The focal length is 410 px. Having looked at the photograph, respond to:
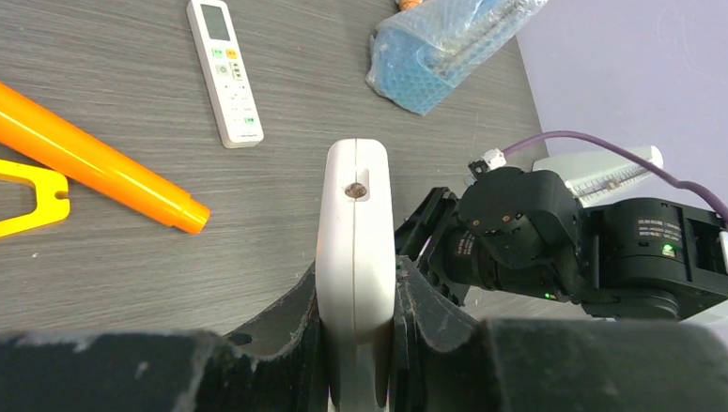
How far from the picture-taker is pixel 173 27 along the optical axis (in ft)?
1.27

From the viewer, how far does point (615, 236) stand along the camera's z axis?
27.8 centimetres

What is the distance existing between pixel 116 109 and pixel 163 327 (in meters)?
0.18

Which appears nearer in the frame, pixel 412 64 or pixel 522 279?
pixel 522 279

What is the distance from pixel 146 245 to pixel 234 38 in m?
0.22

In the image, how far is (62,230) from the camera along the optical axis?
0.29 meters

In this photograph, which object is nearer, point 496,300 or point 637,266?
point 637,266

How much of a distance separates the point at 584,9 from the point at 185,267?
0.89 metres

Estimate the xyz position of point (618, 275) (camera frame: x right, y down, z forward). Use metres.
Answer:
(0.170, 0.047, 0.264)

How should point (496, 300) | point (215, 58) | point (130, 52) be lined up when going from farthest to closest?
1. point (496, 300)
2. point (215, 58)
3. point (130, 52)

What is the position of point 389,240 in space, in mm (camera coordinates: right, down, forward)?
(6, 8, 89)

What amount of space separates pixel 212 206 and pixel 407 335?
31.9cm

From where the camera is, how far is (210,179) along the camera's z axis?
0.37 metres

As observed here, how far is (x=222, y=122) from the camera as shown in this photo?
38.1cm

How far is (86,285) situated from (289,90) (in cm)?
27.3

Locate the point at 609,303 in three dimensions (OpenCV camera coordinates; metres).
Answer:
(0.168, 0.067, 0.270)

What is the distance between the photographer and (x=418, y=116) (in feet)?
1.94

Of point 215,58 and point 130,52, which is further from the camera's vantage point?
point 215,58

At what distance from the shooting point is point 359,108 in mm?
518

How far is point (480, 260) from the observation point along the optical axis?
1.137 ft

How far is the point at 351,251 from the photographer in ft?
0.28

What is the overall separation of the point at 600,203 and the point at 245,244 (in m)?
0.69

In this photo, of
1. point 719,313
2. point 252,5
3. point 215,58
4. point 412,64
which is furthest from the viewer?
point 412,64
